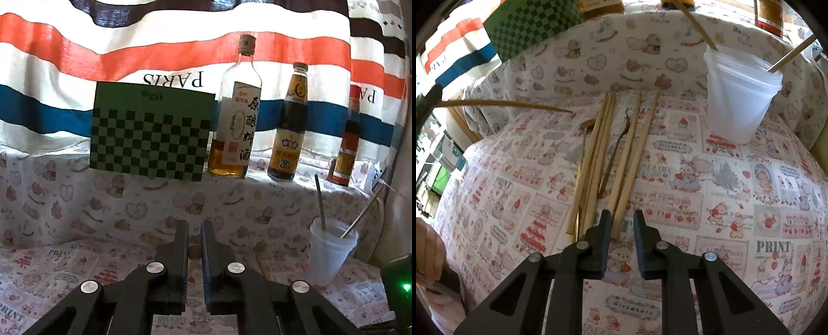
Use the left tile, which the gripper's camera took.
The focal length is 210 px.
Distance of pixel (x=305, y=38) from the lens?
a) 35.9 centimeters
b) 152.8 centimeters
c) 74.1 centimeters
a) 35.9 centimeters
Distance of pixel (x=26, y=107) from the lens?
a) 12.9 centimeters
b) 27.0 centimeters
b) 27.0 centimeters
Distance of pixel (x=249, y=176) from the lens?
a) 40.2 centimeters
b) 22.1 centimeters
a) 40.2 centimeters
Distance of pixel (x=170, y=222) from the lens?
a) 34.6 centimeters
b) 19.1 centimeters
a) 34.6 centimeters
Distance of pixel (x=216, y=270) from the lens?
a) 2.2 centimeters
b) 3.3 centimeters
c) 5.1 centimeters
d) 7.9 centimeters
d) 7.9 centimeters
Distance of pixel (x=284, y=168) from the lens?
a) 26.6 centimeters
b) 40.7 centimeters
b) 40.7 centimeters
